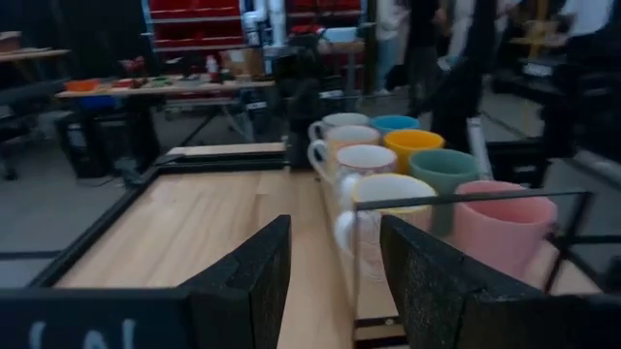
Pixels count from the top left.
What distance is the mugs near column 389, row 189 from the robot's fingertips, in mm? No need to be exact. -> Approximately 260 mm
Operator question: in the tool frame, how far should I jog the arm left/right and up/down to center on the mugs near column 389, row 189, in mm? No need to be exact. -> Right: 76 mm / down: 80 mm
